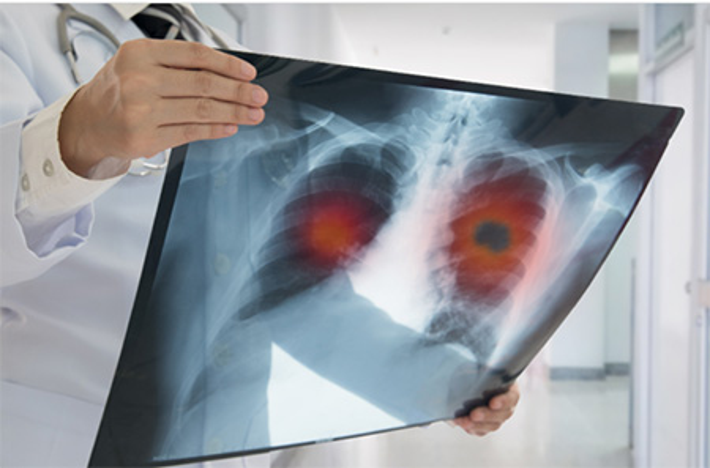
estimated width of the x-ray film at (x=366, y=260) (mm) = 288
